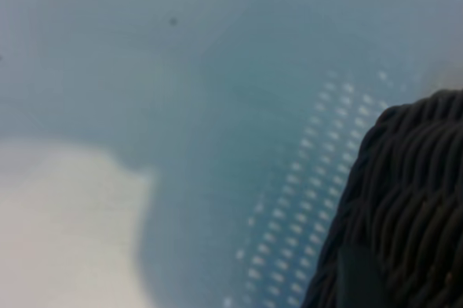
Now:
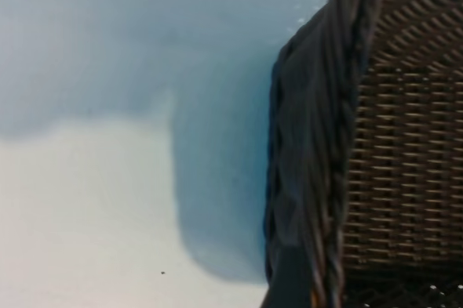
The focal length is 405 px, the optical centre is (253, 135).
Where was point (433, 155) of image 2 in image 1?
out of view
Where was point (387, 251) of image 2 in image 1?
out of view
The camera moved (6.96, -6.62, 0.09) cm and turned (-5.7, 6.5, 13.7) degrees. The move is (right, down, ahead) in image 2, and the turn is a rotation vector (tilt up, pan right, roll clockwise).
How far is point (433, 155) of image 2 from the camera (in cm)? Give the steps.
Match in image 1: out of view, so can't triangulate
Depth ≈ 25.5 cm
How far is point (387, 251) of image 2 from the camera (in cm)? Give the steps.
Match in image 1: out of view, so can't triangulate
Depth ≈ 25.2 cm
